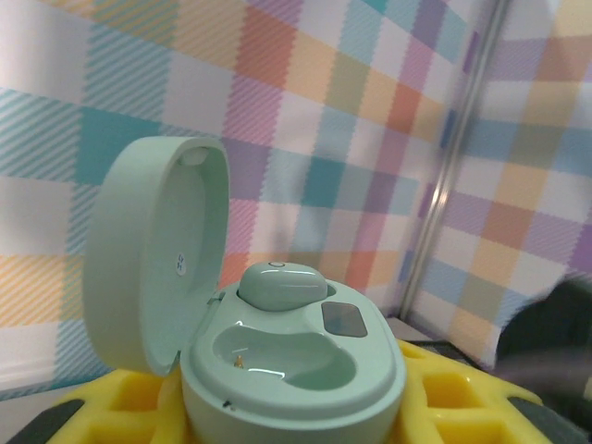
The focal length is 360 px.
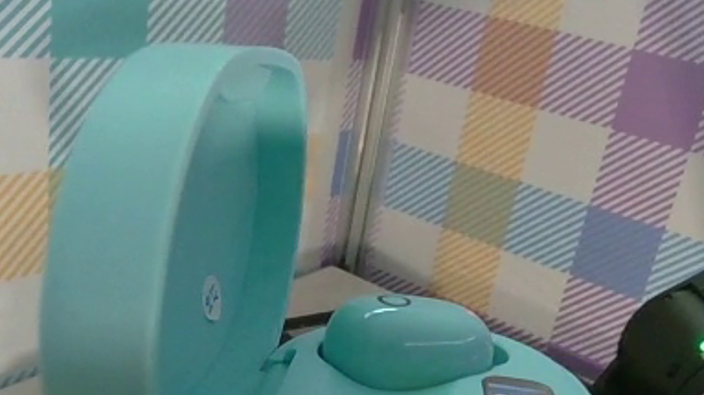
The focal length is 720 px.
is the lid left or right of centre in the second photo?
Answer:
left
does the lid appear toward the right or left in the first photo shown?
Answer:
left
